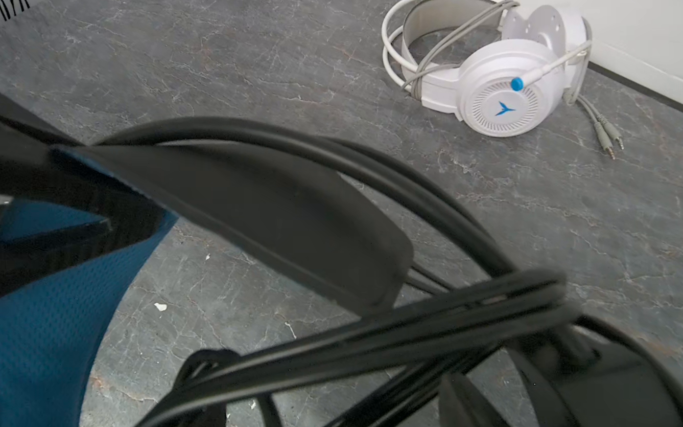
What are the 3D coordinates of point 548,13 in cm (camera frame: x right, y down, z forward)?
(20.5, -18.7, 33.9)

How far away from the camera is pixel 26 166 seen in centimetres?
8.4

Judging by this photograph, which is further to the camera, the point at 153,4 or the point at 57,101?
the point at 153,4

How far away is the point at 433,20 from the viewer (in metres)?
0.436

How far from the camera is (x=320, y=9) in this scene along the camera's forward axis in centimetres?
47.4

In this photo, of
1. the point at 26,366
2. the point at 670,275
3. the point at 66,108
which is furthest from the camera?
the point at 66,108

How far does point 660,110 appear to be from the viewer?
0.406 meters

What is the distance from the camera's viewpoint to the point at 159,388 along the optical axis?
273 millimetres

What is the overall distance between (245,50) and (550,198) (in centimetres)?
39.3

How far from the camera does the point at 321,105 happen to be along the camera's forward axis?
15.77 inches

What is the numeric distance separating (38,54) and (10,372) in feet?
1.635

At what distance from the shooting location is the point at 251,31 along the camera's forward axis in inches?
17.81

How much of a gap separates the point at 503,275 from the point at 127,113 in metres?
0.440

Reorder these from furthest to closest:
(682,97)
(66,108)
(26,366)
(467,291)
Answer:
(682,97) → (66,108) → (26,366) → (467,291)

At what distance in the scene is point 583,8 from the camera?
1.429ft

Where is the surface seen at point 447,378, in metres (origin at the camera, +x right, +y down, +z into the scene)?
(0.028, 0.041, 0.093)

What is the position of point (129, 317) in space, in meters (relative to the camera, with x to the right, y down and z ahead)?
(-0.184, 0.084, 0.294)

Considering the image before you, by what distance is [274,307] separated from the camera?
0.301 m

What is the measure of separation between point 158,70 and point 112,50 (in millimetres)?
78

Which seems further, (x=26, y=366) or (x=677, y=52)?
(x=677, y=52)

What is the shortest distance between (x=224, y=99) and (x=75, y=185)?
335 mm

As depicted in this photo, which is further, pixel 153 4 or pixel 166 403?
pixel 153 4

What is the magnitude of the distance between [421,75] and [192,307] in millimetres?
302
